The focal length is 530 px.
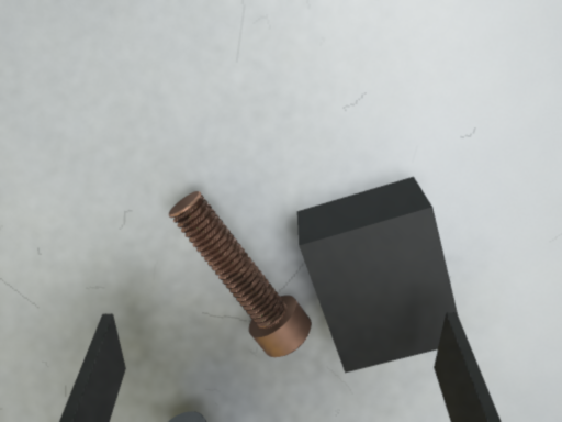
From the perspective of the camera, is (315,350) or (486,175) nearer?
(486,175)

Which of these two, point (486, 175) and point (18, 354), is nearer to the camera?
point (486, 175)

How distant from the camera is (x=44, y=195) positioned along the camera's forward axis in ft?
0.537

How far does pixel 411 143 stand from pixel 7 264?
136mm

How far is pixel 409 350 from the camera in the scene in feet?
0.524

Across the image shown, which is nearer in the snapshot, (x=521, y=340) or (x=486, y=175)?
(x=486, y=175)

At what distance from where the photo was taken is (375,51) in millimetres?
145

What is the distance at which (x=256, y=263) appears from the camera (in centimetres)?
17.3

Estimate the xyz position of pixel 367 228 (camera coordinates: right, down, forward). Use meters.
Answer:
(0.023, 0.005, 0.142)

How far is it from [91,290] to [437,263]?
0.371 ft

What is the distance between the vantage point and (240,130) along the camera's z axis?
15.5 cm

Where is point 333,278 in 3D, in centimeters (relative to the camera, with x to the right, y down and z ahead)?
(1.5, 1.9, 14.9)

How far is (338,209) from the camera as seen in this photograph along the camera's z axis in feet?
0.515

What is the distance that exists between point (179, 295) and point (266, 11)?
9.5 centimetres

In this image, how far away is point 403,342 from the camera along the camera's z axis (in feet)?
0.520

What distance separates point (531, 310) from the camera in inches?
7.12

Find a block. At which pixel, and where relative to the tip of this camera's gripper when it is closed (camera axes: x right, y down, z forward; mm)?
(378, 273), offset (28, -17, 7)

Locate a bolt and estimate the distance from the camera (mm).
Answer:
(243, 278), 160 mm

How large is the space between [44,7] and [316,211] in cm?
9.4
